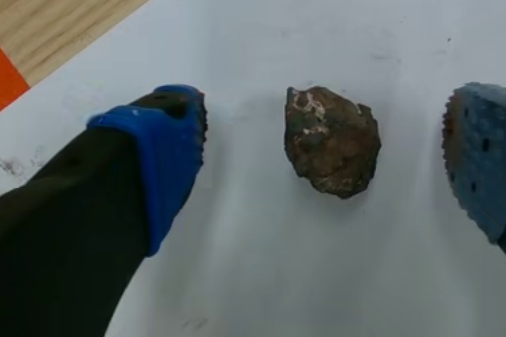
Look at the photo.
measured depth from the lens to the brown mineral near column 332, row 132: 12 centimetres
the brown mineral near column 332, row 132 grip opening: 2 centimetres
